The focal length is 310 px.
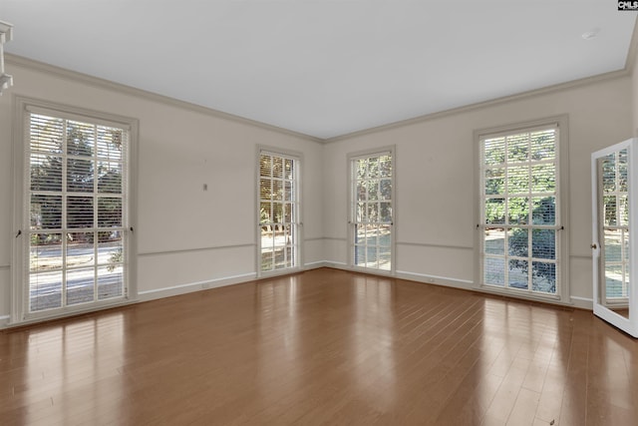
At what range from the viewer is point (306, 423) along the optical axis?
189 centimetres

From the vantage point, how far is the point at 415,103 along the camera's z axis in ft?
16.5

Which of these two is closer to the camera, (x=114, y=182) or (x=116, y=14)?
(x=116, y=14)

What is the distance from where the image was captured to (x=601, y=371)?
2488 millimetres

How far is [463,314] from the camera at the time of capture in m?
3.92

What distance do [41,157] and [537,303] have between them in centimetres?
677

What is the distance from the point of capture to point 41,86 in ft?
12.2

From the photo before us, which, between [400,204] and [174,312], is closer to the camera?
[174,312]

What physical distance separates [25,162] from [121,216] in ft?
3.89

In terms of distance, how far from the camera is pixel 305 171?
7023 mm

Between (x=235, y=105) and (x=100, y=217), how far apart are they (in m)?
2.60

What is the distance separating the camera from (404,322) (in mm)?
3631

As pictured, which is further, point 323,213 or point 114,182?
point 323,213

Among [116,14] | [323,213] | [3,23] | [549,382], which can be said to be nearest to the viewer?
[3,23]

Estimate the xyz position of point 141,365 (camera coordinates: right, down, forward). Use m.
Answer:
(-1.51, 1.29, 2.63)

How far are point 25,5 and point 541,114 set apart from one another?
19.8 feet

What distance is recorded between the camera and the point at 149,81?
4188mm

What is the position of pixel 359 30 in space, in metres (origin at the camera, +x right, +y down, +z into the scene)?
(0.39, -1.77, 3.02)

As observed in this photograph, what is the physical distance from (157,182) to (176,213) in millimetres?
553

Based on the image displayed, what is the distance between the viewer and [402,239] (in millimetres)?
6016

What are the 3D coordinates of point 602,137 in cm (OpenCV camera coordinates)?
(369, -99, 404)

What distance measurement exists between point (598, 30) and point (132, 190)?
5762 millimetres

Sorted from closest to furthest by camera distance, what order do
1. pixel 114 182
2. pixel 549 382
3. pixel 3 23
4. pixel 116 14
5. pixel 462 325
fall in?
pixel 3 23, pixel 549 382, pixel 116 14, pixel 462 325, pixel 114 182
